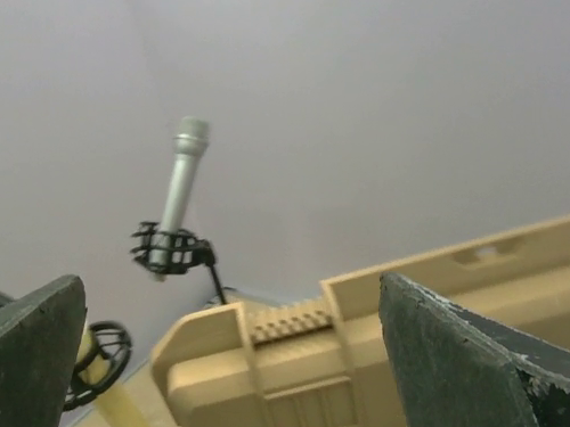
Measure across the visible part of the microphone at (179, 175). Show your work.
Real size ≈ 20.5 cm
Edges: (150, 264), (198, 120)
Size in the image = √((198 − 150)² + (264 − 120)²) = 152 px
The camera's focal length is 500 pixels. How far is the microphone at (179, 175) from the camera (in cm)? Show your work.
Depth = focal length × real size ÷ size in the image = 500 × 20.5 ÷ 152 = 67.4 cm
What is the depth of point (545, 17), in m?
0.52
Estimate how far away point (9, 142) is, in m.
0.78
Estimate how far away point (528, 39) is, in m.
0.54
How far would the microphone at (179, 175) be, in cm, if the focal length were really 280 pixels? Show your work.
Depth = focal length × real size ÷ size in the image = 280 × 20.5 ÷ 152 = 37.8 cm
